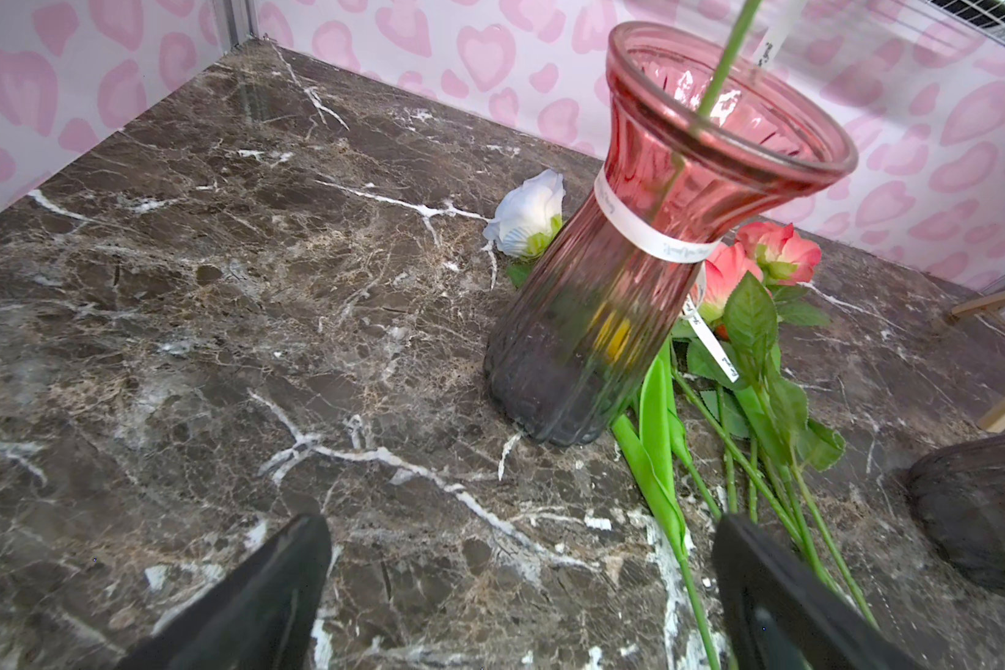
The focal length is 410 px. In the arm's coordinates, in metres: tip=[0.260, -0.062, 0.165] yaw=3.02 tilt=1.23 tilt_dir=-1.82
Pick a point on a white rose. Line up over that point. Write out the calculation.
White rose: at (523, 228)
Going straight down, the gripper lands at: (417, 623)
Offset right in the picture: about 0.039 m
Offset up in the picture: about 0.242 m
Picture right, in the arm's axes = (cos(yaw), sin(yaw)) = (cos(3.02), sin(3.02)) = (-0.993, 0.121)
Picture up, in the arm's axes = (-sin(yaw), cos(yaw)) = (-0.121, -0.993)
Move = offset right * picture right + offset up * picture up = 0.039 * (-0.993, 0.121) + 0.242 * (-0.121, -0.993) = (-0.068, -0.236) m
Target = tip + move = (0.260, -0.062) + (-0.068, -0.236) = (0.192, -0.298) m
Distance to move = sqrt((-0.068)^2 + (-0.236)^2) = 0.246 m
Lined up before the move (within 0.02 m)? 0.246 >= 0.02, so no
